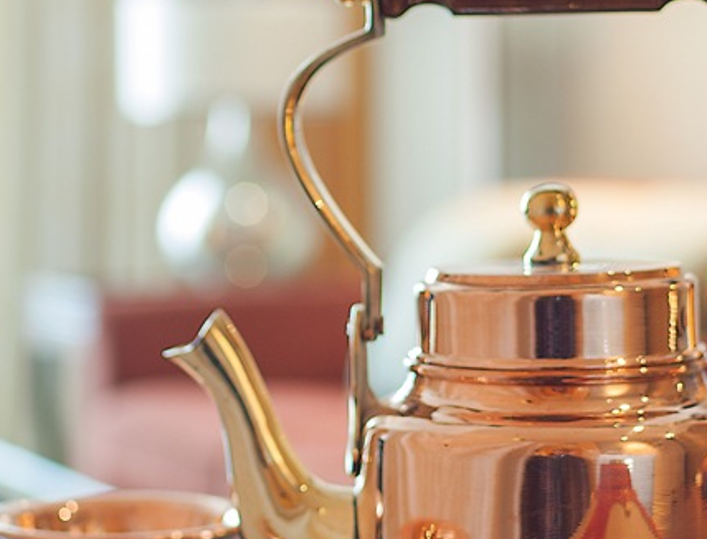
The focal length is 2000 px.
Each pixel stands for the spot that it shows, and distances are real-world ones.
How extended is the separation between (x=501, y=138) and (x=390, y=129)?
0.69 m

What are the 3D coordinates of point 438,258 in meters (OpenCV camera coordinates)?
(0.18, -0.02, 4.20)

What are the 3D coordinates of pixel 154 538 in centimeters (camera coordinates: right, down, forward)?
(-10, 13, 98)

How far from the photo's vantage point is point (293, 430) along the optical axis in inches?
142

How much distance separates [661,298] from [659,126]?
3.87 metres

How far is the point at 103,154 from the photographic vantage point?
5.88 m

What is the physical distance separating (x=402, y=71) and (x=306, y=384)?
161cm

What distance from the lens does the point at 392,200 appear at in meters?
5.94

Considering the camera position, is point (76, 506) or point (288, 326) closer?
point (76, 506)

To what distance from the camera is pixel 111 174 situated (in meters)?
5.88

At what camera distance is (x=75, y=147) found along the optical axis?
19.1ft

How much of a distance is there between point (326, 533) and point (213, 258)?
4.00 meters

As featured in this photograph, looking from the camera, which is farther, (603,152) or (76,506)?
(603,152)

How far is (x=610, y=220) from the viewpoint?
13.0 ft

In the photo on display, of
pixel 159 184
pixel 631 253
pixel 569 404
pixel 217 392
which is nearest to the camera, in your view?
pixel 569 404

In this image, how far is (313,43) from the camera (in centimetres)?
500

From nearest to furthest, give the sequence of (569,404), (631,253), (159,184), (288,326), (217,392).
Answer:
(569,404)
(217,392)
(631,253)
(288,326)
(159,184)

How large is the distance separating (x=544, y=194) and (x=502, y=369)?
0.10 metres

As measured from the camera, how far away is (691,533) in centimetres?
84

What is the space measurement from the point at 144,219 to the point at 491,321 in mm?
5093

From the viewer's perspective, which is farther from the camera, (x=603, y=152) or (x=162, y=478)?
(x=603, y=152)

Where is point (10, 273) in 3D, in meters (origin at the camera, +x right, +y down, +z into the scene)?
(-0.98, 0.01, 5.75)

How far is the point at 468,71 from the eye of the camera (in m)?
5.39
